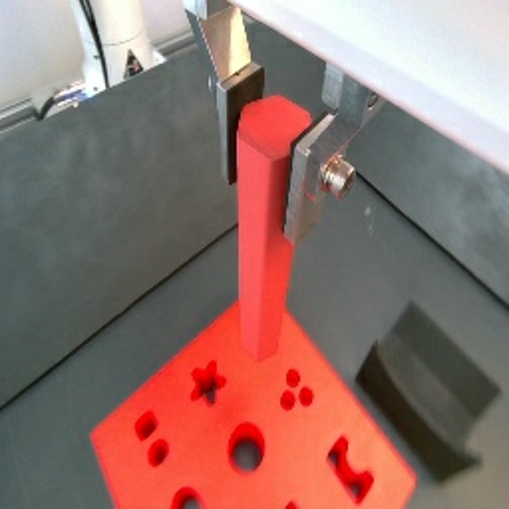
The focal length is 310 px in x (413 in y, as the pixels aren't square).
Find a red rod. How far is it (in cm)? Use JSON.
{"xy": [259, 239], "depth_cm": 15.6}
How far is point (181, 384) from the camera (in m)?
0.336
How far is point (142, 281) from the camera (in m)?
0.438
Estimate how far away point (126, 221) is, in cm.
42.4
